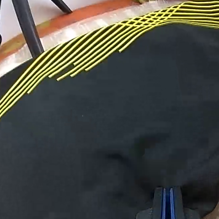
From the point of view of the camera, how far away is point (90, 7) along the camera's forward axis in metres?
0.347

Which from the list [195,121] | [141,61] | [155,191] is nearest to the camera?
[155,191]

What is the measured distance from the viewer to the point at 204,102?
14.4 cm

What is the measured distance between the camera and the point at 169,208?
0.300 feet

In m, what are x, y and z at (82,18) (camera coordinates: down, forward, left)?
(-0.148, 0.314, 0.052)

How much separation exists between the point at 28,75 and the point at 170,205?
193mm

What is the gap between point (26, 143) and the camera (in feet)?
0.517

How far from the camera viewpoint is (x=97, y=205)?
11.4 cm

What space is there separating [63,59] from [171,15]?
0.145 m

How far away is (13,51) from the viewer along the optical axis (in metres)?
0.292

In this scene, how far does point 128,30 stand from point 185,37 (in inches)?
2.60

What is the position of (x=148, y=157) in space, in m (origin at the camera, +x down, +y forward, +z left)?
(0.030, 0.125, -0.024)

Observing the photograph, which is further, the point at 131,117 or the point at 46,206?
the point at 131,117

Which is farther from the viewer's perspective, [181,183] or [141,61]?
[141,61]

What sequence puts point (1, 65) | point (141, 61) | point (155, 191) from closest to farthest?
point (155, 191) → point (141, 61) → point (1, 65)

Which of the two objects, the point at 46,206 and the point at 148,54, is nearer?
the point at 46,206

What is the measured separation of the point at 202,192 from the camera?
10.4cm

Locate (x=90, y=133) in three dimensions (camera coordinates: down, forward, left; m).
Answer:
(0.017, 0.148, 0.014)

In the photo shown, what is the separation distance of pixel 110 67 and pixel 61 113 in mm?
63

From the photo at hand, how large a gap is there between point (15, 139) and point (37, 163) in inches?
1.49

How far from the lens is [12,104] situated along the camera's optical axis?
0.640 feet

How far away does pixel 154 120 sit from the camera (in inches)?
5.64

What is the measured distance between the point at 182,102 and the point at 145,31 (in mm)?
117
